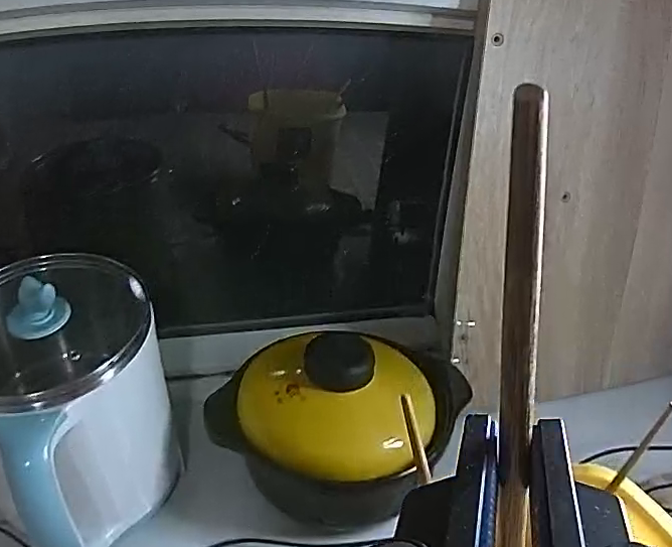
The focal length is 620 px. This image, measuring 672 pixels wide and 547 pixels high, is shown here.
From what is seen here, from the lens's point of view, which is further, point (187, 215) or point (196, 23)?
point (187, 215)

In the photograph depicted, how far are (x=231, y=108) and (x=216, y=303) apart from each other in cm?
19.0

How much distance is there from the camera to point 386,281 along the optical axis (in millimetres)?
625

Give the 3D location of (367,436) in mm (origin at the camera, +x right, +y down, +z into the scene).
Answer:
(18, 107, 401)

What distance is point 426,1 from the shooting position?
424 mm

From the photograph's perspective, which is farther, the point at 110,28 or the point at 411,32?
the point at 411,32

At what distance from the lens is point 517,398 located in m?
0.102

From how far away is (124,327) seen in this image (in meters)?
0.396

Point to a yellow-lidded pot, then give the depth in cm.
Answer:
(336, 419), 40.7 cm

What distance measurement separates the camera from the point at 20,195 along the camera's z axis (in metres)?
0.498

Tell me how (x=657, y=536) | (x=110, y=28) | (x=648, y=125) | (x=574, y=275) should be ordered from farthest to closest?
(x=574, y=275) > (x=648, y=125) > (x=110, y=28) > (x=657, y=536)

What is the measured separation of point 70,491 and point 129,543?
90mm

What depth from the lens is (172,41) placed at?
46.1cm

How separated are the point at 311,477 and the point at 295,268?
0.247 m

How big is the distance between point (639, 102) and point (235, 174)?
35.1 cm

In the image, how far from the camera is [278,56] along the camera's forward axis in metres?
0.486

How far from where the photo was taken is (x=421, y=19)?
451mm

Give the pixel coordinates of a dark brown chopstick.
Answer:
[527, 268]

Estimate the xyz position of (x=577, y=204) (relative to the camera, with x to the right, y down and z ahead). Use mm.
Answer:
(200, -58, 488)
